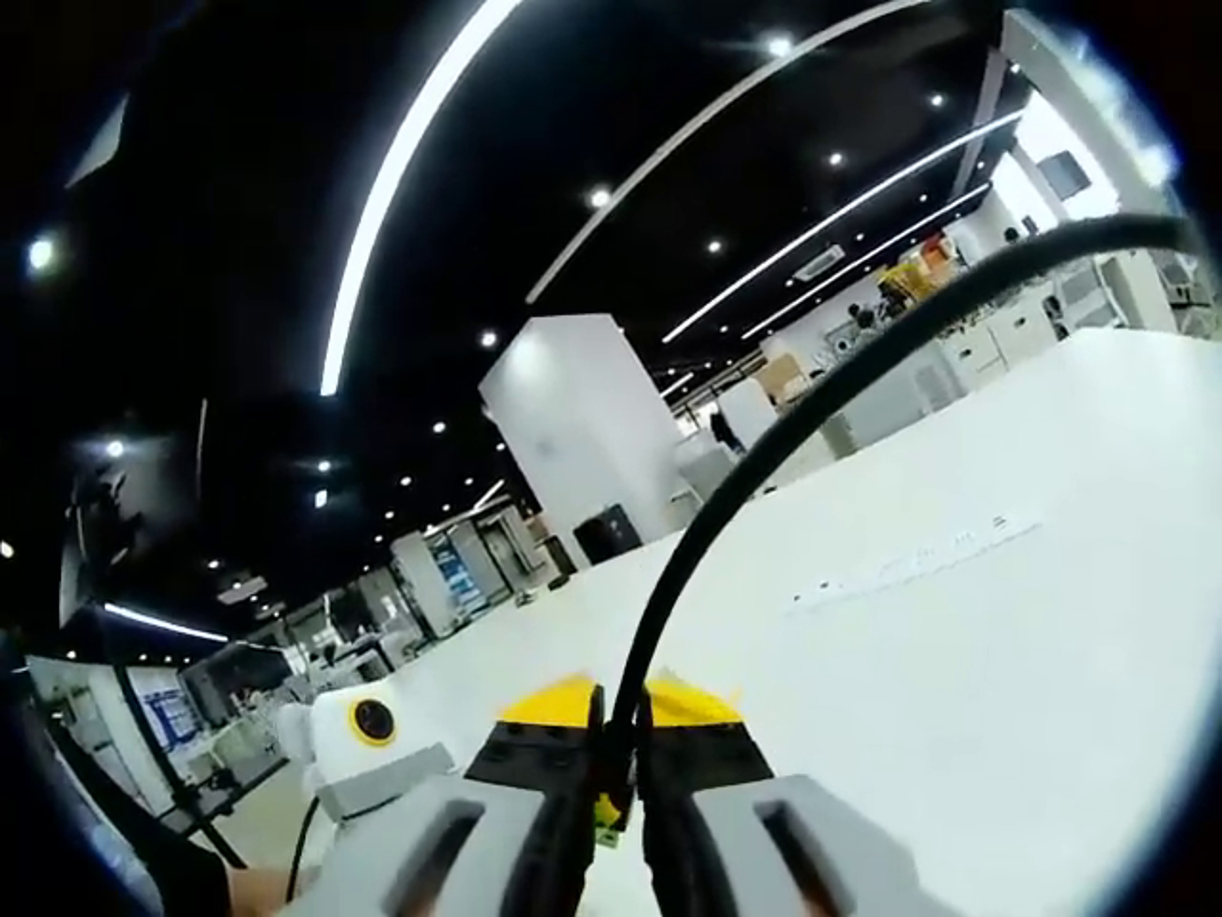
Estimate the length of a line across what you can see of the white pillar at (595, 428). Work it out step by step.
True size: about 137.3 cm
Opposite edges: (520, 468), (659, 395)
Size in pixels = sqrt((659 - 520)^2 + (468 - 395)^2) = 157 px
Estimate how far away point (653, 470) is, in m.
3.123
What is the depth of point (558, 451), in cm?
316.2
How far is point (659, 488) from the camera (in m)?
3.083
